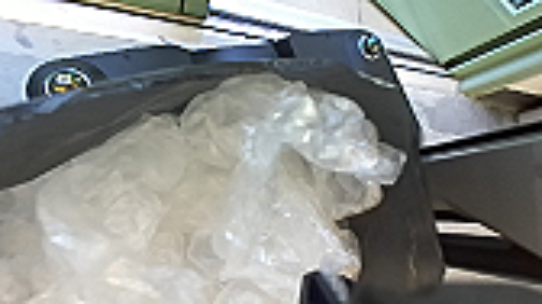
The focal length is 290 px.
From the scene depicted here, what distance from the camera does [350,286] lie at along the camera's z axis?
0.10 meters

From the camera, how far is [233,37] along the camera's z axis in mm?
806

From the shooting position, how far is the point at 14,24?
612mm

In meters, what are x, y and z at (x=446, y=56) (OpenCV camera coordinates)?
(0.691, -0.375, 1.146)

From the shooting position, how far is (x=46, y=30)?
633 mm

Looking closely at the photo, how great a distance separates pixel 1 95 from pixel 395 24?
3.943 ft

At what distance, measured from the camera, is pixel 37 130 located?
17.5 centimetres

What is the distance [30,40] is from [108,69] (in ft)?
1.21

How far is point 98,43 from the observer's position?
2.183 ft

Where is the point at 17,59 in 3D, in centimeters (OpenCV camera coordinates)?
(-52.3, -19.1, 60.3)

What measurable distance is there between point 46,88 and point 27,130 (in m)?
0.26

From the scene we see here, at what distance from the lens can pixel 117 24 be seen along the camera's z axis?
68.7 cm

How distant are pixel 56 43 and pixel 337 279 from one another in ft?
2.55

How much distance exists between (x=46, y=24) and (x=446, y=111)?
4.195 ft

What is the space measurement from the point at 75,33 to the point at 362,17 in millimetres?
886

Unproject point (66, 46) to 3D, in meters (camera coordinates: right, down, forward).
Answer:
(-0.449, -0.231, 0.641)

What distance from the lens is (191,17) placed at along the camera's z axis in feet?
2.49

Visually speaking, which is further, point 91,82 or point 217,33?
point 217,33

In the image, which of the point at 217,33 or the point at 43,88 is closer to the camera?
the point at 43,88

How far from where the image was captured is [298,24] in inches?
35.92
